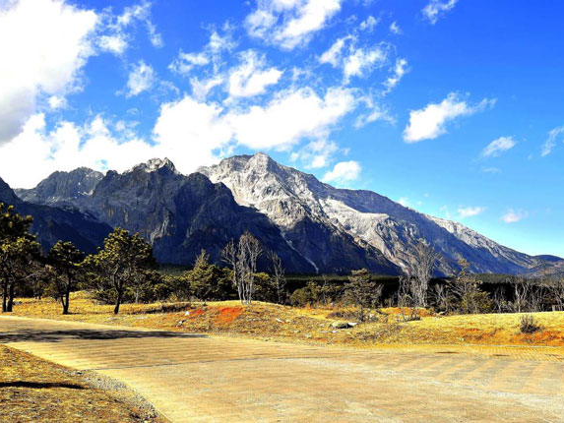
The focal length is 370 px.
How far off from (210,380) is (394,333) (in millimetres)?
20981

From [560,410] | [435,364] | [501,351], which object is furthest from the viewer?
[501,351]

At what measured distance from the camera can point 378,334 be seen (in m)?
30.3

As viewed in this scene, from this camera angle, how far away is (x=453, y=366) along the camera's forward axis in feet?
59.8

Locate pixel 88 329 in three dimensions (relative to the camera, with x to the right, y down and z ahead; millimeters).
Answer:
(-15723, 9598, 30436)

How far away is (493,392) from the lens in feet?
40.3

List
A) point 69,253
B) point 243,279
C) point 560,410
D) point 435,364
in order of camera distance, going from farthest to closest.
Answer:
point 243,279 > point 69,253 > point 435,364 > point 560,410

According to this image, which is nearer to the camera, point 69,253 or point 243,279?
point 69,253

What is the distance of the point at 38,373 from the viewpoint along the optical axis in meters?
12.8

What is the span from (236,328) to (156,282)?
4929 centimetres

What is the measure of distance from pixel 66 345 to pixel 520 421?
2239 cm

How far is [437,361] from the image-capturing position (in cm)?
1989

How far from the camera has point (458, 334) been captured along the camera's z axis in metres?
29.5

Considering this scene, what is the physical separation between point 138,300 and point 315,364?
61.6 meters

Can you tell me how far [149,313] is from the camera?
43388 mm

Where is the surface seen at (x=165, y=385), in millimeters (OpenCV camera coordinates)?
(-4060, 6119, 13027)

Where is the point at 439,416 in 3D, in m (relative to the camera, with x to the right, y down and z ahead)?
(4.14, 5.39, 9.41)

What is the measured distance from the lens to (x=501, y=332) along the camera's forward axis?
29070 mm

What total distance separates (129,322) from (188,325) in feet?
20.6

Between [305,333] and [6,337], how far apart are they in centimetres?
2120

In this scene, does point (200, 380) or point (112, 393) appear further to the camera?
point (200, 380)

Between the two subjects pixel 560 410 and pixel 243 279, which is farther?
pixel 243 279

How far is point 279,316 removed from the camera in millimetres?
38351
